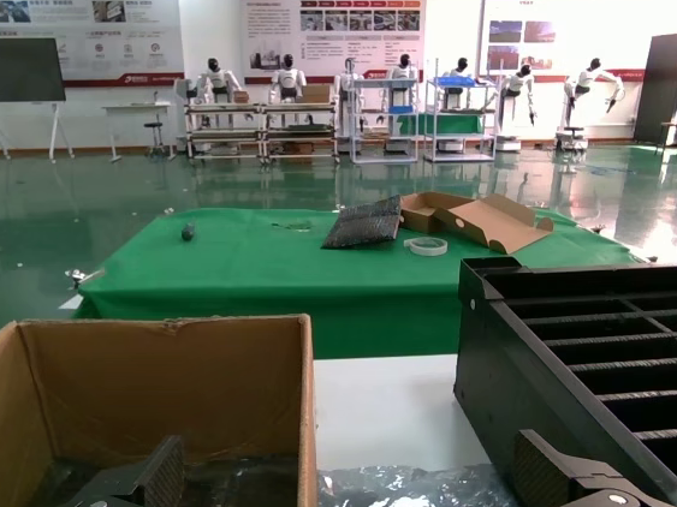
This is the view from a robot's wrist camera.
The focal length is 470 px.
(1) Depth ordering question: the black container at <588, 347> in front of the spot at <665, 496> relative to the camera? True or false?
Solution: False.
